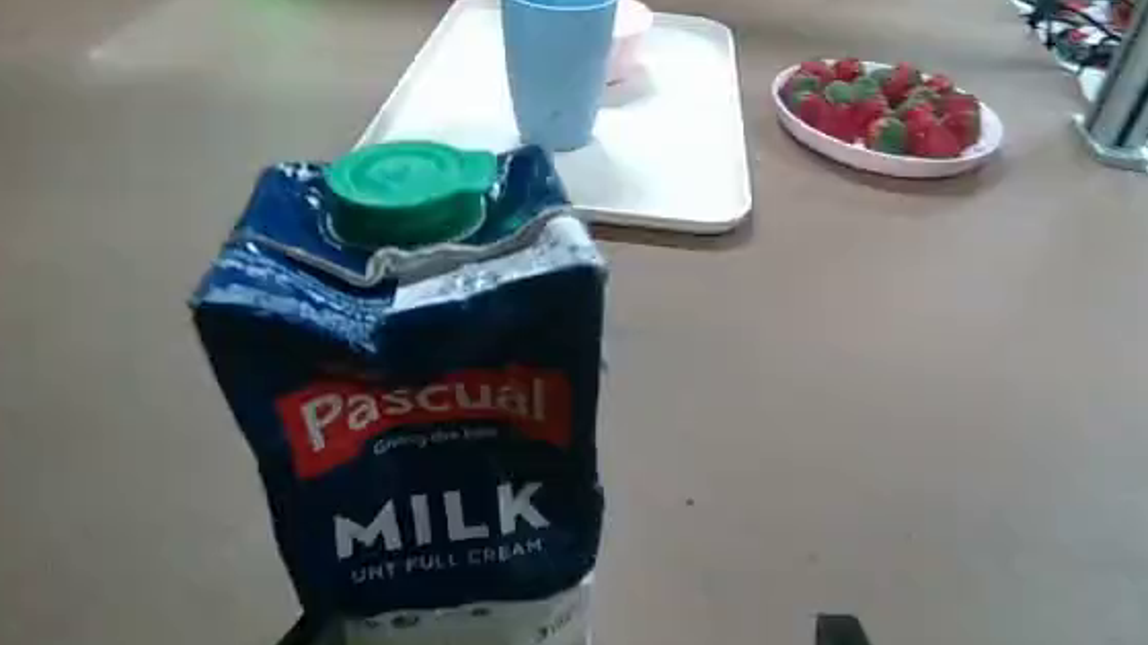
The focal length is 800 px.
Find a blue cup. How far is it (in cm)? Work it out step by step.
Pixel: (557, 13)
Edge pixels: (506, 60), (606, 60)
Apparent span = 606 - 506 = 100 px
Physical span ≈ 6.7 cm
Depth = focal length * physical span / apparent span = 800 * 6.7 / 100 = 53.6 cm
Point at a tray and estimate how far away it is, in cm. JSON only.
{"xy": [662, 165], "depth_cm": 56.4}
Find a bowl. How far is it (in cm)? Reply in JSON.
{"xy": [908, 167], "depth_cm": 57.8}
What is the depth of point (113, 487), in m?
0.33
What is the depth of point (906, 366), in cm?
42.9
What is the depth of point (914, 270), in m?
0.50
